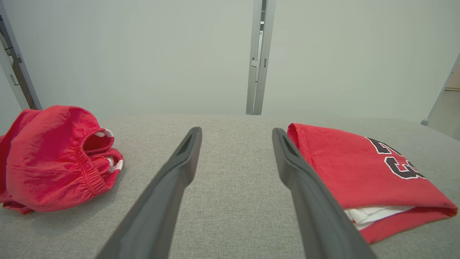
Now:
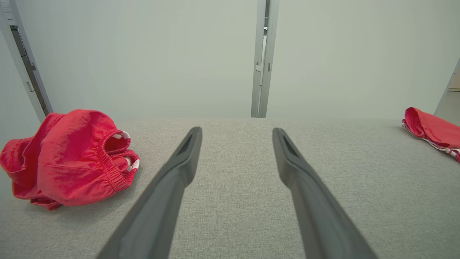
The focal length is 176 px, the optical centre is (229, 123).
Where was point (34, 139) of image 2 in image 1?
[5, 137]
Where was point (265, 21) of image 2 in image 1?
[261, 15]
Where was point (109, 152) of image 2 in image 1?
[89, 152]
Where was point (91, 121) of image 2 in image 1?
[71, 118]
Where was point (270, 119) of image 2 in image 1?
[265, 117]
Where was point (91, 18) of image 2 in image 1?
[79, 9]
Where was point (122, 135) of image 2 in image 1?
[105, 133]
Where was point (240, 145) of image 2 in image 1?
[232, 144]
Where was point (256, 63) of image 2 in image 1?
[251, 58]
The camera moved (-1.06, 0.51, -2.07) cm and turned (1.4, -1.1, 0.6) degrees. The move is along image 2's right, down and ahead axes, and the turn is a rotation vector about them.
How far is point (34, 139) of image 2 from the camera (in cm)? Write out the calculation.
Match in image 1: (5, 137)
Lens distortion: too large to triangulate
Estimated depth ≈ 23.6 cm
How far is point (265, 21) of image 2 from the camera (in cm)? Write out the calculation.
Match in image 1: (261, 15)
Lens distortion: small
Without the rotation = (261, 15) rotated by (-1.4, 1.1, -0.6) degrees = (263, 20)
Shift in x = 263 - 265 = -2 px, too small to triangulate
Estimated depth ≈ 72.1 cm
